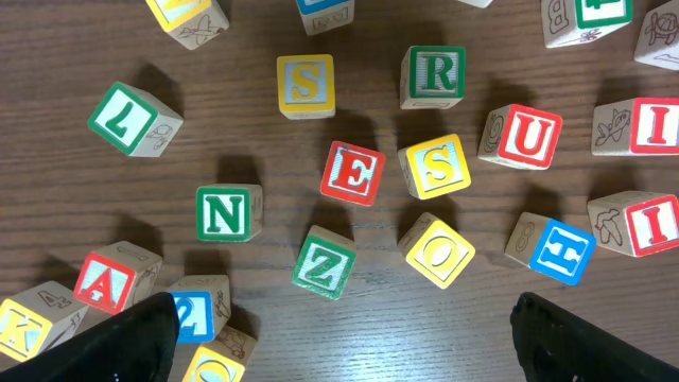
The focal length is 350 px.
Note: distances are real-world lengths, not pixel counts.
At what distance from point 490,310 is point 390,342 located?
0.225 feet

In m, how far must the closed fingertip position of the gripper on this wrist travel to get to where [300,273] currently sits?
0.100

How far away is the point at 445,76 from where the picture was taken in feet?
0.604

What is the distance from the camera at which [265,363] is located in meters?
0.227

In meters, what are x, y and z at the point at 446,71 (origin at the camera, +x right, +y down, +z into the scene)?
(0.056, -0.064, 0.184)

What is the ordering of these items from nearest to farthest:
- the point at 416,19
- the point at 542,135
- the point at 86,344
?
the point at 86,344
the point at 542,135
the point at 416,19

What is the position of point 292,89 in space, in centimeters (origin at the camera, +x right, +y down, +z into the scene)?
(-2.7, -5.4, 18.4)

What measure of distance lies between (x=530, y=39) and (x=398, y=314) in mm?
192

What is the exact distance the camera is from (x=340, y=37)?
0.694ft

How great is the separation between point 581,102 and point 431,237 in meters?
0.132

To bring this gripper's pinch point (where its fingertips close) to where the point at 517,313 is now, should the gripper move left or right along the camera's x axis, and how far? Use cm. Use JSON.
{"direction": "right", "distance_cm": 4.9}

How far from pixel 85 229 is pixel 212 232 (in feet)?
0.326

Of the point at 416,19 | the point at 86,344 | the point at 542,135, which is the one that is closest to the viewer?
the point at 86,344

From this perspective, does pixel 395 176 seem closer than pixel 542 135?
No

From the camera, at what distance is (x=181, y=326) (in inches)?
7.66

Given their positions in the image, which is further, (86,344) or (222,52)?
(222,52)

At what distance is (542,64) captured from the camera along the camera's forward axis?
21.2 cm

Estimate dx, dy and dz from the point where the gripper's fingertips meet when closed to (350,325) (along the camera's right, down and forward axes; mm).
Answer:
(6, 54, 130)

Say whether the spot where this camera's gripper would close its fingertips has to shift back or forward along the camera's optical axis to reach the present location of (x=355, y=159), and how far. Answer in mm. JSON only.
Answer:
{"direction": "forward", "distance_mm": 92}

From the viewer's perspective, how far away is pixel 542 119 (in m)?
0.186

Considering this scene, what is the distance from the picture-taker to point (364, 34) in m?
0.211

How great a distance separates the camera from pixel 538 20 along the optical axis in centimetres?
21.0

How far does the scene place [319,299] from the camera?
224 millimetres

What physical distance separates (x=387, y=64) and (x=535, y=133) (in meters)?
0.094

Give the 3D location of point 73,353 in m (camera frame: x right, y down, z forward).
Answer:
(-0.049, 0.029, 0.062)

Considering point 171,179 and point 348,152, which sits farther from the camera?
point 171,179
